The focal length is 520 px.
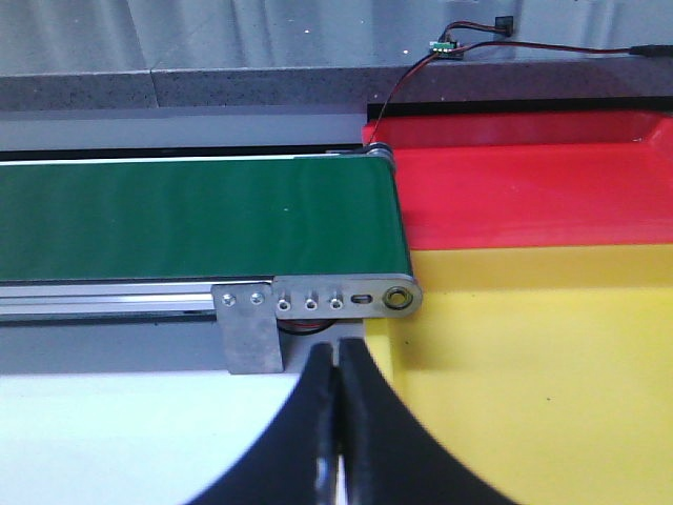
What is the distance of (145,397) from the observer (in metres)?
0.30

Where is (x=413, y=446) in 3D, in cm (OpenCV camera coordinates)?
(1.1, 2.9, 7.4)

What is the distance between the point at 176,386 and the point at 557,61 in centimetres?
45.2

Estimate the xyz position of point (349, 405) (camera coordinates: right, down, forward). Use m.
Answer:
(0.003, 0.028, 0.088)

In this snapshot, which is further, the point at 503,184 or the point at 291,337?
the point at 503,184

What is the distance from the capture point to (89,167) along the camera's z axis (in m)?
0.40

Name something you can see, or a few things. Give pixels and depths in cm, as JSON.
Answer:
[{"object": "yellow tray", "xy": [548, 368], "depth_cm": 30.8}, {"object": "red tray", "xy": [526, 196], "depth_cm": 47.6}]

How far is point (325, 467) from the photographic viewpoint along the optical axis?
0.228 feet

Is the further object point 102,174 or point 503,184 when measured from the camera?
point 503,184

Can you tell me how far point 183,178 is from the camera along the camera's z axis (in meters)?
0.38

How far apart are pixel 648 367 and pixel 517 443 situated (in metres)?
0.10

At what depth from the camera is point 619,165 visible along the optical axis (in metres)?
0.52

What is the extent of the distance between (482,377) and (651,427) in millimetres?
87

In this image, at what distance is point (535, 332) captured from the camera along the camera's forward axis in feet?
1.09

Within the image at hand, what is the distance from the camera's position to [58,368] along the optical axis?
0.33 m

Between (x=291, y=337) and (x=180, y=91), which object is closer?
(x=291, y=337)

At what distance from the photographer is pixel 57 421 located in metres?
0.29

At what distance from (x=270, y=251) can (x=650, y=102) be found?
1.536 ft
